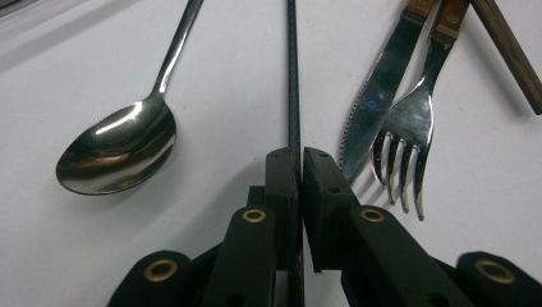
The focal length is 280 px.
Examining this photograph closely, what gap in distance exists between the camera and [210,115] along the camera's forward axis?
124 millimetres

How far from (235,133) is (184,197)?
0.034 m

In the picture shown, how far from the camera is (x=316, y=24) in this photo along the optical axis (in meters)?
0.149

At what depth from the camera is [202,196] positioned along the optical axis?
0.364ft

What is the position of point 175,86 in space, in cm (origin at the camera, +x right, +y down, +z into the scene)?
(-4.4, -3.1, 12.9)

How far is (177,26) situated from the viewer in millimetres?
141

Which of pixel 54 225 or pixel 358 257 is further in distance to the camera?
pixel 54 225

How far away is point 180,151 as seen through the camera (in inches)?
4.61

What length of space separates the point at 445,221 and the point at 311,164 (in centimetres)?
6.8

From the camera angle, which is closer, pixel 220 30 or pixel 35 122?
pixel 35 122

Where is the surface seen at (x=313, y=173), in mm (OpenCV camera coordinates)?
(13, 6, 87)

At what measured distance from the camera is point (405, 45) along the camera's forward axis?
141mm

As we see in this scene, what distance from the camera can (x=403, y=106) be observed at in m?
0.130

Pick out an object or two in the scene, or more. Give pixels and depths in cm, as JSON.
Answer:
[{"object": "serrated knife", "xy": [376, 101], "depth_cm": 12.9}]

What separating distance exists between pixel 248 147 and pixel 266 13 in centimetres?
7.9

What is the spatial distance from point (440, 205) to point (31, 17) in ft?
0.692

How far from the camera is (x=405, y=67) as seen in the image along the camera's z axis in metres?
0.138

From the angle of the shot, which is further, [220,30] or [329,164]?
[220,30]
